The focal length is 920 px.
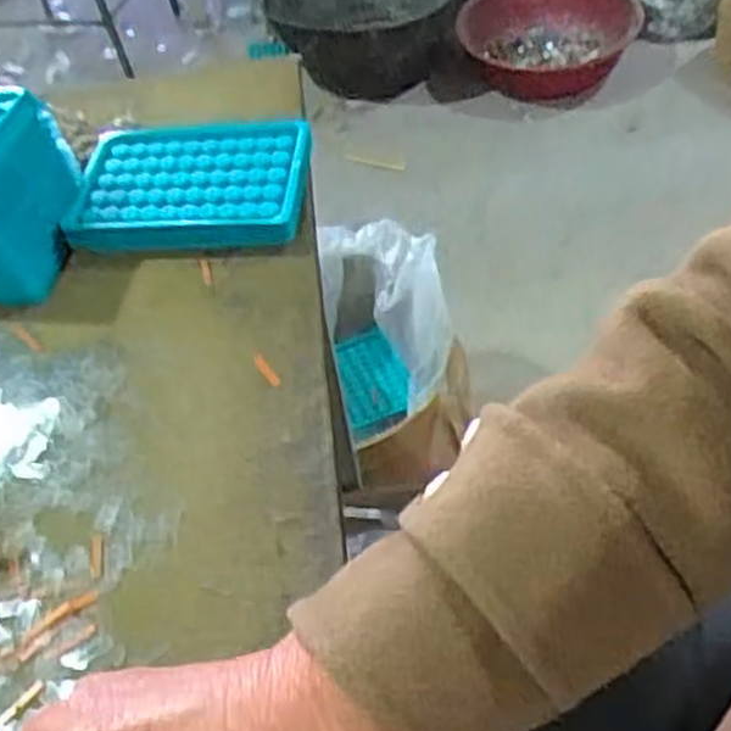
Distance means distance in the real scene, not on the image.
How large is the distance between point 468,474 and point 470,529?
0.023m

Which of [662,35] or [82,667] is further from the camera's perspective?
[662,35]

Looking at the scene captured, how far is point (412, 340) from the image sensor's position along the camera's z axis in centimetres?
105.6

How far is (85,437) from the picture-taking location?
17.15 inches

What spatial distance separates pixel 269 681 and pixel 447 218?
1519 mm

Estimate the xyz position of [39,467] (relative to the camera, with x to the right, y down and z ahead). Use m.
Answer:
(-0.149, 0.047, 0.424)

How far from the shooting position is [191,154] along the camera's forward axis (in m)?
0.545

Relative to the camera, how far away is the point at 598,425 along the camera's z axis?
0.293 meters

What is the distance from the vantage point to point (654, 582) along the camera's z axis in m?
0.279

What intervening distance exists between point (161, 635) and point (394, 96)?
1.579 meters

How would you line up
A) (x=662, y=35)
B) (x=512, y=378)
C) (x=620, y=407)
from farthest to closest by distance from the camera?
(x=662, y=35) > (x=512, y=378) > (x=620, y=407)

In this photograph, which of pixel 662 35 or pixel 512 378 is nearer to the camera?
pixel 512 378

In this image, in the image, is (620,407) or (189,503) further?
(189,503)

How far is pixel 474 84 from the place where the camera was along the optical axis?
1.899 meters

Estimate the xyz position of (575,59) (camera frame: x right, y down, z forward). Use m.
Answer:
(0.438, -0.638, 1.933)

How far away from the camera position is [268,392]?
445 millimetres

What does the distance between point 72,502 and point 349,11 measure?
1949mm

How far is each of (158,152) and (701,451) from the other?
0.384 meters

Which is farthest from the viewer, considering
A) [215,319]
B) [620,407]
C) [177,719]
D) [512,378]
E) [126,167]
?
[512,378]

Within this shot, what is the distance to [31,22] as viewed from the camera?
6.420ft

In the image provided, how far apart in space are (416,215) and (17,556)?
1397 mm

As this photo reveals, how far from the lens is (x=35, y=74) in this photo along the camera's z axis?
2.065 metres

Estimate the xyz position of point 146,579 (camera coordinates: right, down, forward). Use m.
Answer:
(-0.090, 0.088, 0.381)
